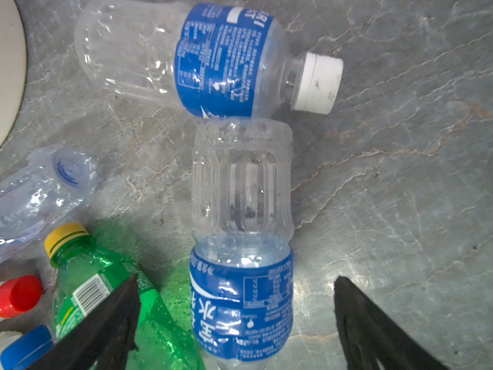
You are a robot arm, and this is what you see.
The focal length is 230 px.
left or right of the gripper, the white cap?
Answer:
right
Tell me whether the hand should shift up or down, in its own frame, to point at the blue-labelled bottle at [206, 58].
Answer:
up
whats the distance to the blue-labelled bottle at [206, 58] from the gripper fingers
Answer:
4.1 in
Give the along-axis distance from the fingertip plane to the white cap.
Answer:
2.6 in
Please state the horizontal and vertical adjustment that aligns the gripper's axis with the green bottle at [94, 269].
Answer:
3.9 in to the left, then 2.0 in down
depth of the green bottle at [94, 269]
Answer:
6.4 in
